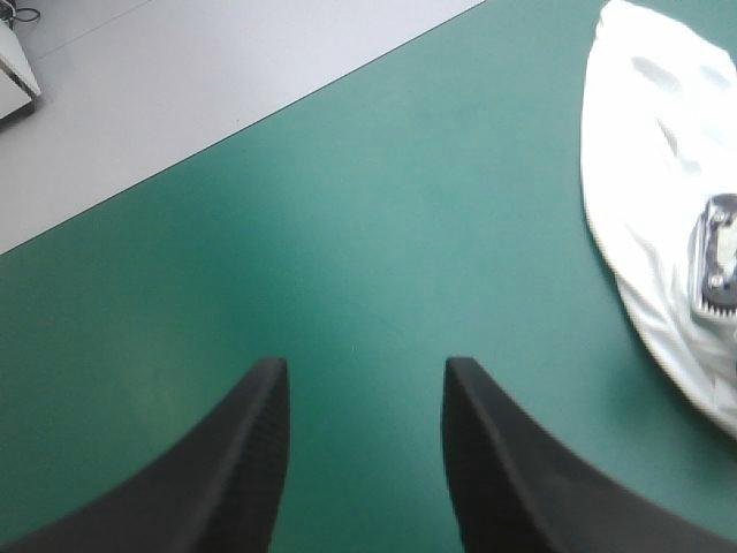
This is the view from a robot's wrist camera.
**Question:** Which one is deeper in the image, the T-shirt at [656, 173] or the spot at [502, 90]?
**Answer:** The spot at [502, 90]

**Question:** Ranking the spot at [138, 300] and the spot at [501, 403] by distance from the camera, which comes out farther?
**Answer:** The spot at [138, 300]

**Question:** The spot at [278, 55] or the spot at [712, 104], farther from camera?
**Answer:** The spot at [278, 55]

